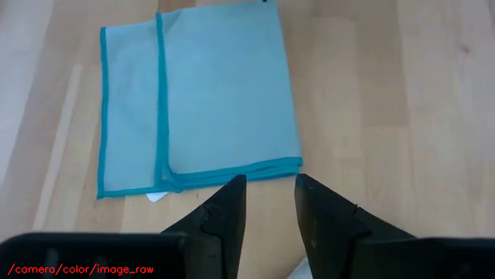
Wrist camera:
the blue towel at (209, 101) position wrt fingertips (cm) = left by 5.5, up by 0.4, forward by 17.7
